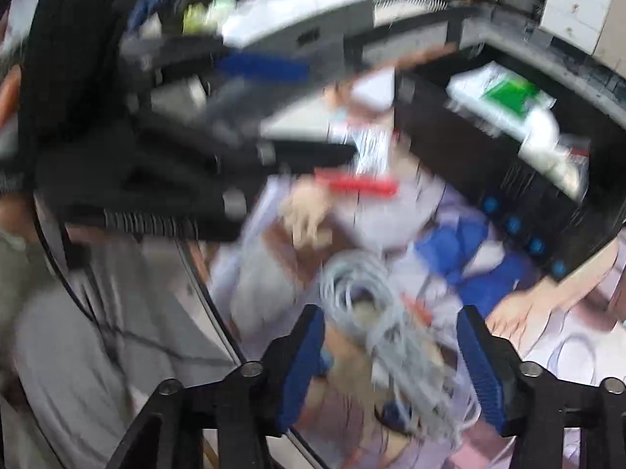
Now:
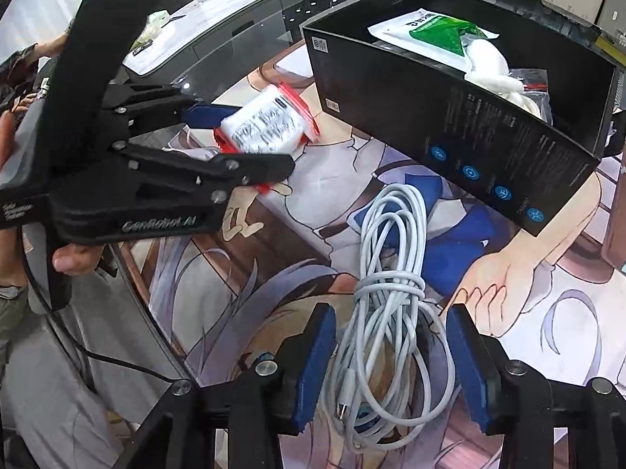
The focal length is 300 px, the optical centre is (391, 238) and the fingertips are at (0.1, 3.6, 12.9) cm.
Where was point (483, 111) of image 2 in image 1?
[536, 176]
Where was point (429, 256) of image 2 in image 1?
[470, 289]
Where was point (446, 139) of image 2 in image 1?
[500, 194]
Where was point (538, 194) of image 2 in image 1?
[564, 251]
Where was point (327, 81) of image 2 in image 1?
[404, 122]
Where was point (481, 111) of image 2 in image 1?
[534, 175]
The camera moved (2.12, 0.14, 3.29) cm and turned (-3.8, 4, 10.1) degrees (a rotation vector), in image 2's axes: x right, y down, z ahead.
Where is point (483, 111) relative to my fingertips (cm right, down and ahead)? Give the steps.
In image 1: (536, 176)
Lens distortion: too large to triangulate
Depth ≈ 12.0 cm
Right of the camera ≈ 4.1 cm
Down from the camera ≈ -5.6 cm
Offset = (right, down, depth) − fingertips = (4.1, -5.6, 12.0) − (0.1, 3.6, 12.9) = (4.0, -9.2, -0.9) cm
Would closing now pinch that exact spot? no
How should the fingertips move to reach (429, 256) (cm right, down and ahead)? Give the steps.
In image 1: (470, 289)
Lens distortion: too large to triangulate
Depth ≈ 16.0 cm
Right of the camera = (x − centre x) × depth ÷ focal length = (429 − 391) × 16.0 ÷ 300 = 2.0 cm
Down from the camera = (y − centre y) × depth ÷ focal length = (256 − 238) × 16.0 ÷ 300 = 1.0 cm
Offset = (right, down, depth) − fingertips = (2.0, 1.0, 16.0) − (0.1, 3.6, 12.9) = (1.9, -2.6, 3.1) cm
Would closing now pinch that exact spot? no
